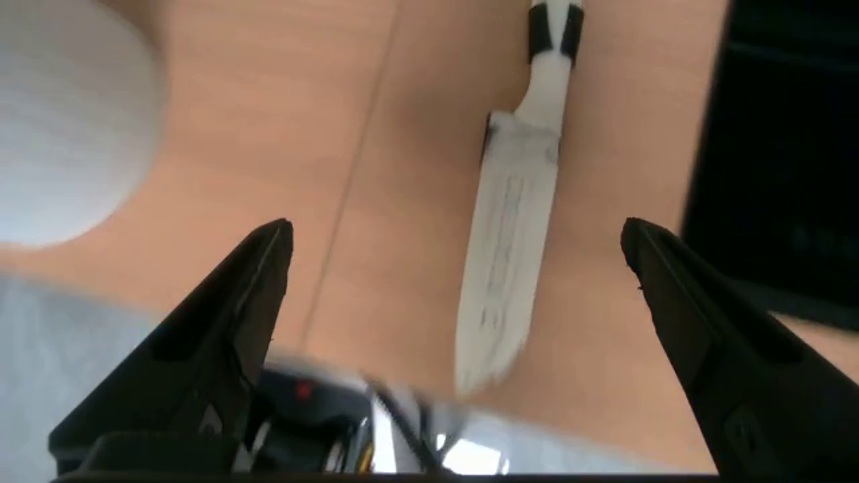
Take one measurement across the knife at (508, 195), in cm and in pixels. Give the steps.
Real size ≈ 3.8 cm
Edge pixels: (479, 191), (551, 203)
Apparent size = sqrt((551 - 479)^2 + (203 - 191)^2) = 73 px
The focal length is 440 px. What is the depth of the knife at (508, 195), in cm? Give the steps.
Distance = focal length * real size / apparent size = 440 * 3.8 / 73 = 22.9 cm
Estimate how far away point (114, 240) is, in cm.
30.4
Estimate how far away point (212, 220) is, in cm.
29.5
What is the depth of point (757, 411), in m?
0.077
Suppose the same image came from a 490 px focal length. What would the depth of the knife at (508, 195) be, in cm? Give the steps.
Distance = focal length * real size / apparent size = 490 * 3.8 / 73 = 25.5 cm
